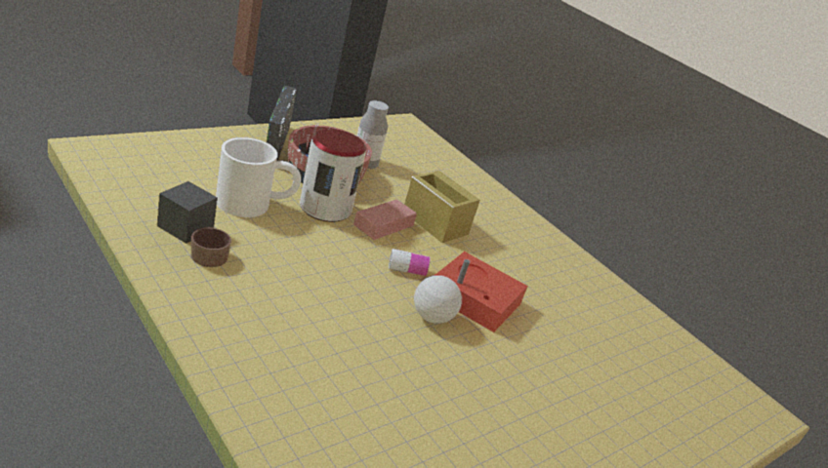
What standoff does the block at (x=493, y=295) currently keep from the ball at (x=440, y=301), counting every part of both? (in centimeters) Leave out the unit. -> 0.7
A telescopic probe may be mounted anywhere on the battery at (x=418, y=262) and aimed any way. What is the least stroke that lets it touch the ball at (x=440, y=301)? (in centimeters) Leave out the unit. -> 4.8
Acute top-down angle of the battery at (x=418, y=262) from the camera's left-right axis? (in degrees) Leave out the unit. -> 0
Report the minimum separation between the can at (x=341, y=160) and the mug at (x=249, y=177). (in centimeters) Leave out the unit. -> 0.8
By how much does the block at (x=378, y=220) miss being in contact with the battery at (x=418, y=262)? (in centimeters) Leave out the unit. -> 4.7
